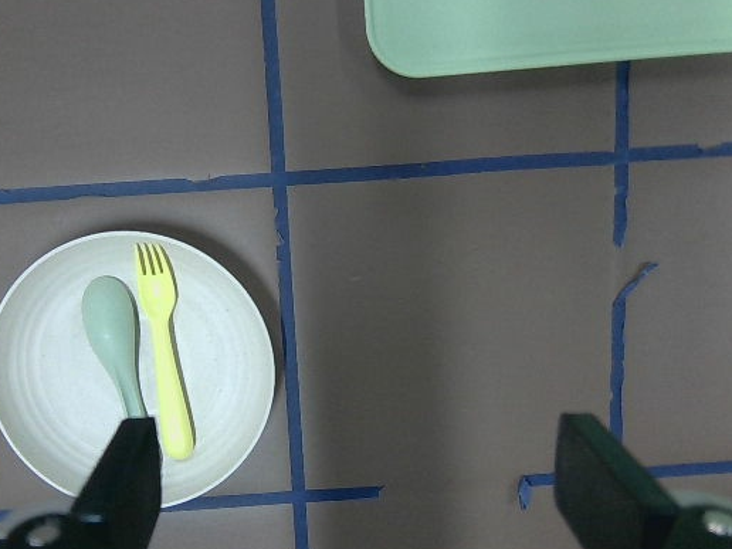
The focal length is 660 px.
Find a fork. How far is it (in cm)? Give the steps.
Pixel: (152, 264)
Edges: (150, 244), (181, 458)
Span in pixels = sqrt((181 - 150)**2 + (458 - 244)**2) = 216 px
Physical span ~ 15.9 cm
Distance = focal length * physical span / span in pixels = 660 * 15.9 / 216 = 48.6 cm
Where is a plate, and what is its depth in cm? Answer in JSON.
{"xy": [56, 399], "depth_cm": 49.1}
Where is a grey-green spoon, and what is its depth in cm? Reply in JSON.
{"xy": [108, 309], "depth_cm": 47.7}
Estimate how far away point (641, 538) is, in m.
0.108
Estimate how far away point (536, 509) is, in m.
0.510
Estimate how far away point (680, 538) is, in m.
0.098
